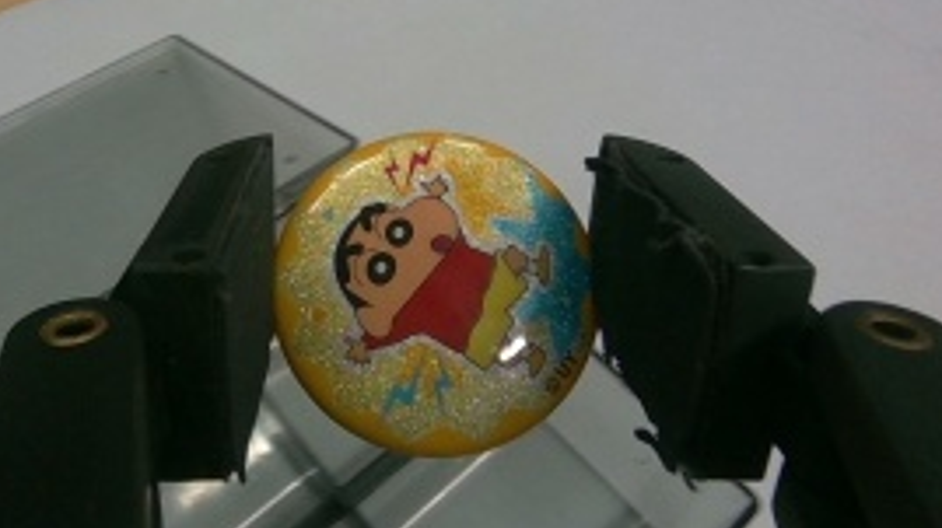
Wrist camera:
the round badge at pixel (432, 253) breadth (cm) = 3.6
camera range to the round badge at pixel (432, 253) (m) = 0.089
